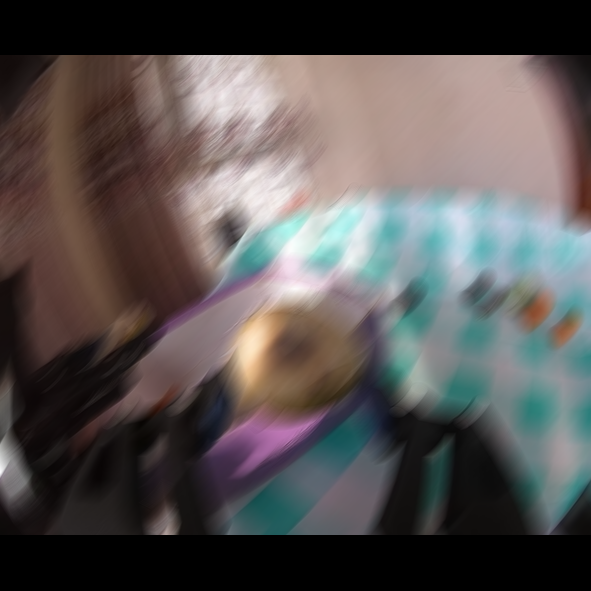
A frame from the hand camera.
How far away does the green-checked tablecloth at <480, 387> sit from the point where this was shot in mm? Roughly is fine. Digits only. 194
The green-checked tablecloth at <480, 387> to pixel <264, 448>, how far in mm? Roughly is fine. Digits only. 255
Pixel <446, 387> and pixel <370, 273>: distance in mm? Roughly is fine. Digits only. 256
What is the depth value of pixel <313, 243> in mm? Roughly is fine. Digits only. 482
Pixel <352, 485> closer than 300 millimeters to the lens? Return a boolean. true
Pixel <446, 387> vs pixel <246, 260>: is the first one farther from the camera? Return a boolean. false
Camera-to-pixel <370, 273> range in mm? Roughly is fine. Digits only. 416
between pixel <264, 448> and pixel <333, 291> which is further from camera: pixel <333, 291>
